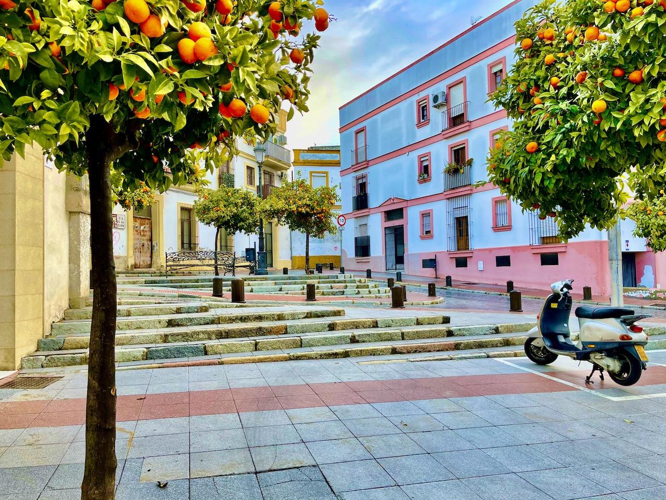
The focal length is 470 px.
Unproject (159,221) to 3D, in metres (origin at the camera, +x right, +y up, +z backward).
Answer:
(-8.27, 1.38, -22.27)

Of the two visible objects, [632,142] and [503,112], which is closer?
[632,142]

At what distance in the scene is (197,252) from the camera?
20.7 m

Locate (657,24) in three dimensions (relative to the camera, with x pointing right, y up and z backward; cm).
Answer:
(280, 194, -403)

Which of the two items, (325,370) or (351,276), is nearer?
(325,370)

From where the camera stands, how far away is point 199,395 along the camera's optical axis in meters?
5.35

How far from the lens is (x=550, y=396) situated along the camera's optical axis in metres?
5.41

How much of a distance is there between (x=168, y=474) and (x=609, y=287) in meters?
19.9

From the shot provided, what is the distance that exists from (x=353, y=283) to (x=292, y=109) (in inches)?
574

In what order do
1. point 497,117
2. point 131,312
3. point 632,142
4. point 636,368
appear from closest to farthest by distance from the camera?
point 632,142 < point 636,368 < point 131,312 < point 497,117

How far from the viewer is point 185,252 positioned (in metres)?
20.5

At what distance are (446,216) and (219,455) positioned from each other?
22.8 meters

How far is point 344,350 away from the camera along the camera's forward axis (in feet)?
25.2

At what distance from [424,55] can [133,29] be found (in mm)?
27206

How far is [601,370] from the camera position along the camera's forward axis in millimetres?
5922

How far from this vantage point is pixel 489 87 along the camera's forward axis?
22.5 meters

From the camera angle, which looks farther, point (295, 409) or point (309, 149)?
point (309, 149)

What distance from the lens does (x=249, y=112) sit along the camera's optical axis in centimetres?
242

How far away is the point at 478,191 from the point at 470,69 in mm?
6236

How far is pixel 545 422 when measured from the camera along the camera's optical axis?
4531 millimetres

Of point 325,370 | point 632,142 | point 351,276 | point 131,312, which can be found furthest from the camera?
point 351,276

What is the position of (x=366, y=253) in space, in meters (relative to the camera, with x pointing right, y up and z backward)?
(2.25, -0.26, -31.30)

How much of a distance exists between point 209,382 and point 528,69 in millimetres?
6145
